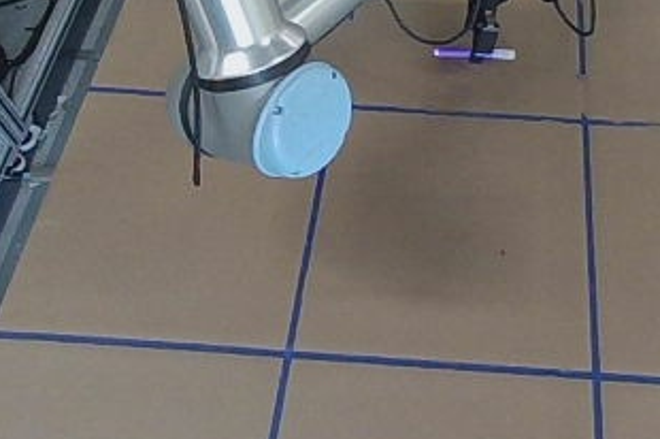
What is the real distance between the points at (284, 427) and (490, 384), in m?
0.263
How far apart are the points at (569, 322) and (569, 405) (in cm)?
11.0
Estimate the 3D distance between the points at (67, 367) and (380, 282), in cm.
41.5
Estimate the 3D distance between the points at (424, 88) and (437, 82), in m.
0.026
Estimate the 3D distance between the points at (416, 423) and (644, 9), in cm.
80.8
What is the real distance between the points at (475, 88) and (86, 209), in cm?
61.7
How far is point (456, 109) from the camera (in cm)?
125.5
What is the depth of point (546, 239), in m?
1.122
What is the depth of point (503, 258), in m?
1.104
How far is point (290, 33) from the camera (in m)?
0.754
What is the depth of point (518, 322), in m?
1.053
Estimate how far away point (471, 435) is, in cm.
96.5
